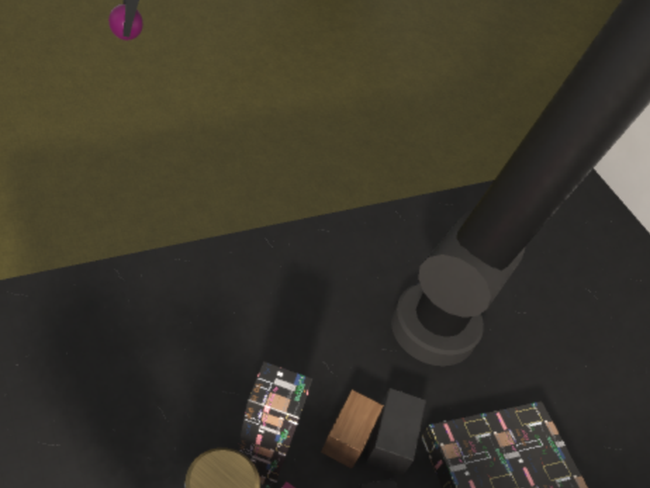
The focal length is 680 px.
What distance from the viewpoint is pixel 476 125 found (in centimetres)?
273.5

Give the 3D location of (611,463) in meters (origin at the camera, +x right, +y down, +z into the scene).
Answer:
(0.337, 0.260, 0.803)

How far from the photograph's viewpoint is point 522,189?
2.125ft

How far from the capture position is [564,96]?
58.8cm

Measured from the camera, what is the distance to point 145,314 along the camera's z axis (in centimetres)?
81.4

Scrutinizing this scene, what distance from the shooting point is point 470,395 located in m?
0.83

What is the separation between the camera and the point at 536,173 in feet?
2.07

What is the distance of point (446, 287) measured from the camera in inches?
29.75

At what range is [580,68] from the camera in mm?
573

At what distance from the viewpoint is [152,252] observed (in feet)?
2.88
